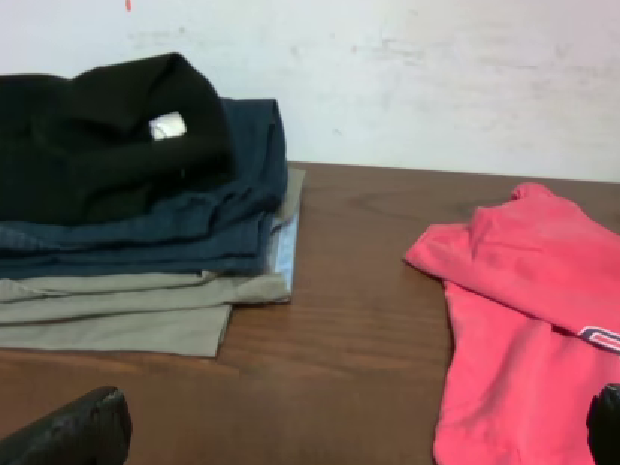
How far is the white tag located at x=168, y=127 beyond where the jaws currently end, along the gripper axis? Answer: Looks like 13.7 inches.
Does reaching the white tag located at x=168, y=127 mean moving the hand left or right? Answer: For the white tag located at x=168, y=127, it's left.
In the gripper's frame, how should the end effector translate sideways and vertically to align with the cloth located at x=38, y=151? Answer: In the end effector's frame, pointing the fingers straight at the cloth located at x=38, y=151 calls for a shift of 9.7 inches to the left and 1.1 inches down.
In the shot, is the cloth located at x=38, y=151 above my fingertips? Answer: Yes.
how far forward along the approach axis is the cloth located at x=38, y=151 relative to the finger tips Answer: 11.2 inches.
